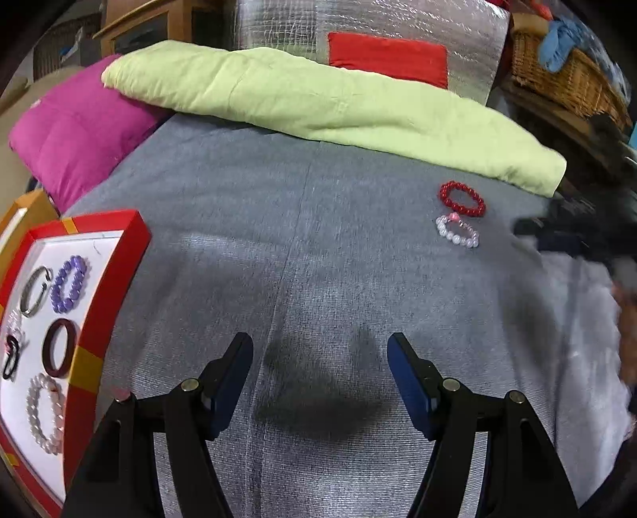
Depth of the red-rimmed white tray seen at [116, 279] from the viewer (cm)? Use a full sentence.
The estimated depth of the red-rimmed white tray seen at [116, 279] from the camera is 12.8 cm.
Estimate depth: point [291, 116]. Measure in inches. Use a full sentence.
The depth of point [291, 116] is 11.0 in.
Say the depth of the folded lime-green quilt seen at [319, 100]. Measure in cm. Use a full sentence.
The distance from the camera to the folded lime-green quilt seen at [319, 100] is 26.4 cm.
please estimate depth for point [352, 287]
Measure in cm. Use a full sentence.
From the viewpoint of this photo, point [352, 287] is 16.4 cm away.
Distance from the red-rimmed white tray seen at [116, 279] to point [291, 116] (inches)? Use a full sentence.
The direct distance between point [291, 116] and the red-rimmed white tray seen at [116, 279] works out to 11.2 in.
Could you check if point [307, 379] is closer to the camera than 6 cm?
No.
